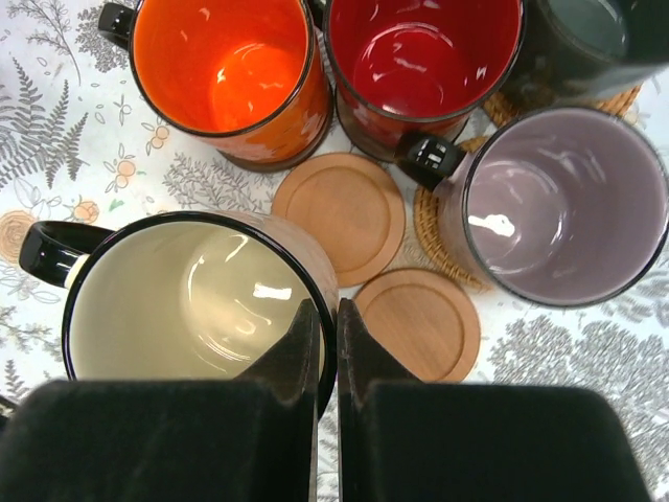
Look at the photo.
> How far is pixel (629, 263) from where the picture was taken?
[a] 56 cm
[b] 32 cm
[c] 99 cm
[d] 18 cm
d
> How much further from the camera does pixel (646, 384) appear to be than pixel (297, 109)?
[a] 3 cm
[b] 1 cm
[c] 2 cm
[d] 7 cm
d
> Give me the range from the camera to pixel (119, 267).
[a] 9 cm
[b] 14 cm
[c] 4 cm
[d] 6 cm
b
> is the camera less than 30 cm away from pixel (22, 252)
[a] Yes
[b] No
a
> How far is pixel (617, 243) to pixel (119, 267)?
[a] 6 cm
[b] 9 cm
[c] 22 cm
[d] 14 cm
c
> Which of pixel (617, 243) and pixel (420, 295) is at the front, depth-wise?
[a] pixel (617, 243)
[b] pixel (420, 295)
a
